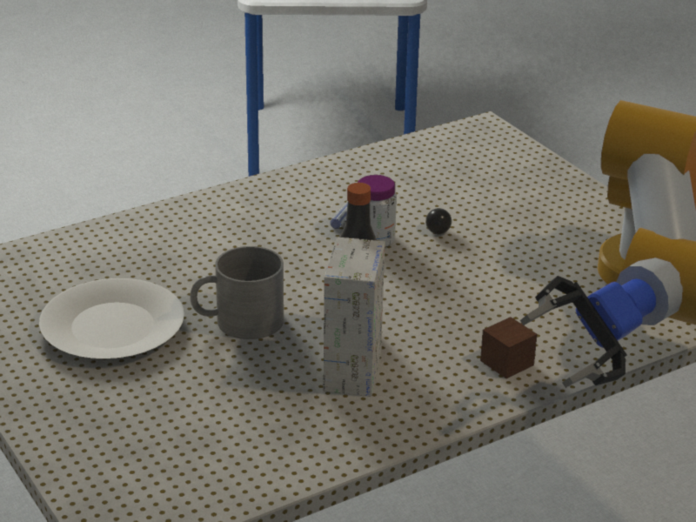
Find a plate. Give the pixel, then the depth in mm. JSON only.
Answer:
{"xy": [111, 317], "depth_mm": 2032}

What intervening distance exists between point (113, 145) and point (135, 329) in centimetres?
183.2

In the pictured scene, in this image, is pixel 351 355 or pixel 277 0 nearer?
pixel 351 355

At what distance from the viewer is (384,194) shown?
2.16m

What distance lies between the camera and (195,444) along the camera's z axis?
180.9cm

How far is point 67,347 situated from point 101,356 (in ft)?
0.17

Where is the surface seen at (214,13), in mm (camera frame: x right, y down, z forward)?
(-408, -757, 4525)

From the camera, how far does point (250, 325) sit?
1.99m

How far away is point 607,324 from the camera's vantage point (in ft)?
5.87

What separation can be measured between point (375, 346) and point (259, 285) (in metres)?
0.18

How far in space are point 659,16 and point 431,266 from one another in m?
2.65

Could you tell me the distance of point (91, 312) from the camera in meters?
2.04

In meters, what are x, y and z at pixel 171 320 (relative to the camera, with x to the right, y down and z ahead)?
(-0.240, 0.081, 2.012)

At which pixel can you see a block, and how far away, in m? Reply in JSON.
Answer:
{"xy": [508, 347], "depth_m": 1.908}

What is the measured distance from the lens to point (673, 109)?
4.01m

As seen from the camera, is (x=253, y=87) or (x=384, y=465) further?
(x=253, y=87)

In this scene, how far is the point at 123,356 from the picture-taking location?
1.93 meters

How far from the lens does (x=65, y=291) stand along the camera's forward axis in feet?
6.76

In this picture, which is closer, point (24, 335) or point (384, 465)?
point (384, 465)
